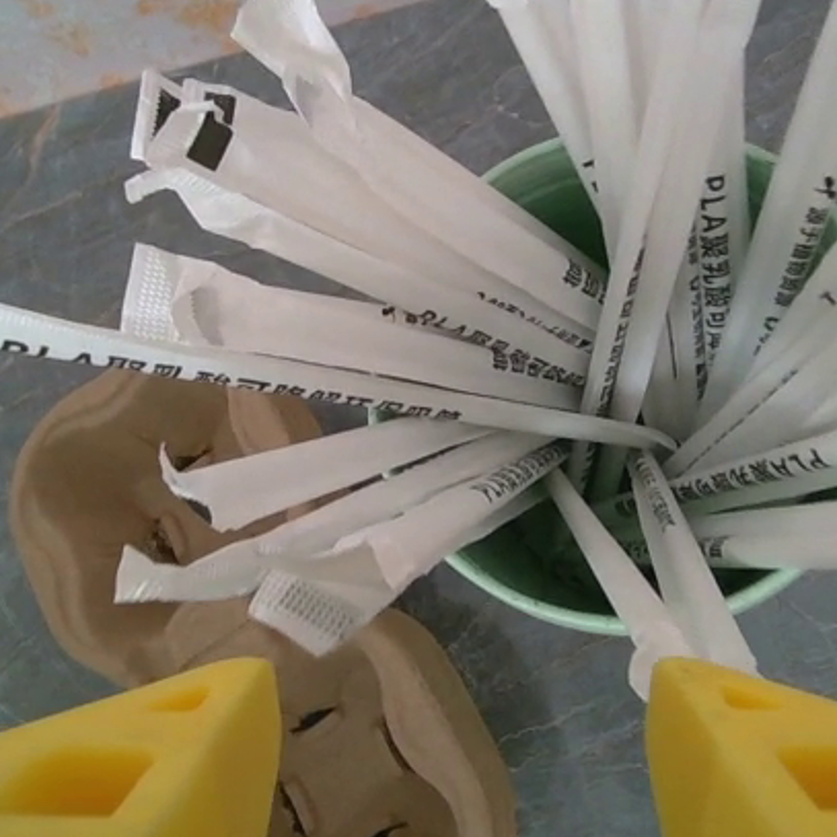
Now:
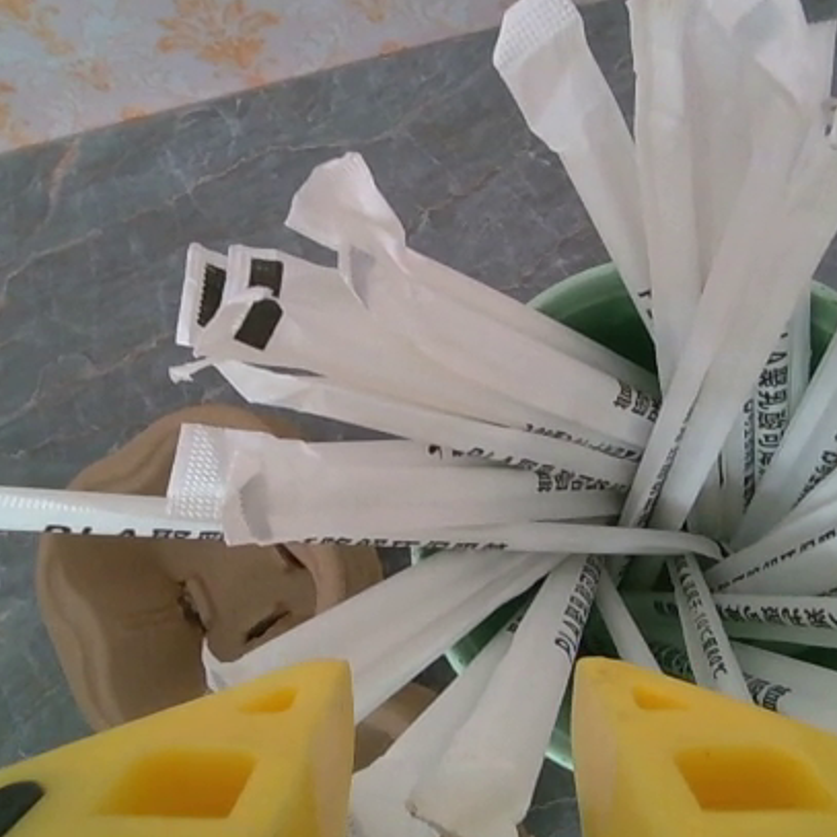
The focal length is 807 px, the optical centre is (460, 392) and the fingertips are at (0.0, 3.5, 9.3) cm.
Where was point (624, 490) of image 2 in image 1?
[580, 382]
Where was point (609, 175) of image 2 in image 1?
[548, 34]
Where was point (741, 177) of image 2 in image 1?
[665, 11]
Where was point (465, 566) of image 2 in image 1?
[419, 431]
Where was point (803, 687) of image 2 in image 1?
[750, 530]
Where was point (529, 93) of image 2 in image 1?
out of view
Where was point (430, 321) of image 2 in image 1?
[378, 164]
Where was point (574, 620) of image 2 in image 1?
[513, 476]
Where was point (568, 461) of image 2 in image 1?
[522, 340]
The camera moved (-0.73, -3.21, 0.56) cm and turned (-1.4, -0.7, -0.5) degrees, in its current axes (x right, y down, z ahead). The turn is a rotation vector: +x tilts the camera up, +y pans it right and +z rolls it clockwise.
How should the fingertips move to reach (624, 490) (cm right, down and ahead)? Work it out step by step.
Match in image 1: (580, 382)
Lens distortion: small
Without the rotation = (580, 382) rotated by (1.4, 0.7, 0.5) degrees = (590, 363)
Shift in y = 363 − 490 = -127 px
Pixels from centre = 363 − 392 = -29 px
Depth = (focal length × move down − pixels from centre × move ahead) ÷ shift = (807 × (-3.21) − (-29) × 0.56) ÷ (-127) = (-2590.47 − (-16.24)) ÷ (-127) = -2574.23 ÷ (-127) = 20.3 cm
Right of the camera = (x − centre x) × depth ÷ focal length = (624 − 460) × 20.3 ÷ 807 = 4.1 cm
Down from the camera = (y − centre y) × depth ÷ focal length = (490 − 392) × 20.3 ÷ 807 = 2.5 cm
Offset = (right, down, depth) − fingertips = (4.1, 2.5, 20.3) − (0.0, 3.5, 9.3) = (4.1, -1.0, 11.0) cm
Between the fingers? no
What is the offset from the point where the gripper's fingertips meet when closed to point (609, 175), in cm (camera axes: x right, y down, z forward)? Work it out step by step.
Match in image 1: (548, 34)
Lens distortion: small
Without the rotation = (548, 34) rotated by (1.4, 0.7, 0.5) degrees = (562, 10)
Shift in y = 10 − 175 = -165 px
Pixels from centre = 10 − 392 = -382 px
Depth = (focal length × move down − pixels from centre × move ahead) ÷ shift = (807 × (-3.21) − (-382) × 0.56) ÷ (-165) = (-2590.47 − (-213.92)) ÷ (-165) = -2376.55 ÷ (-165) = 14.4 cm
Right of the camera = (x − centre x) × depth ÷ focal length = (609 − 460) × 14.4 ÷ 807 = 2.7 cm
Down from the camera = (y − centre y) × depth ÷ focal length = (175 − 392) × 14.4 ÷ 807 = -3.9 cm
Offset = (right, down, depth) − fingertips = (2.7, -3.9, 14.4) − (0.0, 3.5, 9.3) = (2.7, -7.4, 5.1) cm
Between the fingers? no
